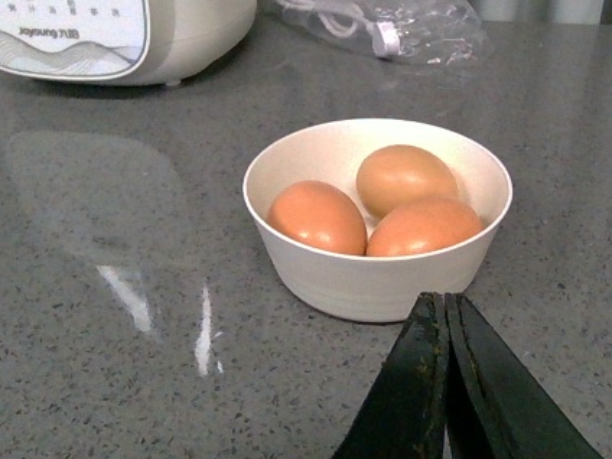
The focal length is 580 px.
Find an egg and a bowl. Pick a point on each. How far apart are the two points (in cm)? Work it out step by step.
Egg: pixel (312, 212), depth ~ 24.2 cm
Bowl: pixel (363, 289), depth ~ 22.1 cm
Offset across the image ~ 3.6 cm
Depth offset = 24.2 - 22.1 = 2.1 cm
Distance = sqrt(offset across the image**2 + depth offset**2) = sqrt(3.6**2 + 2.1**2) = 4.2 cm
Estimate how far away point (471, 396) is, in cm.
7.3
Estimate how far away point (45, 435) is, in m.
0.20
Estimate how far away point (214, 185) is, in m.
0.34
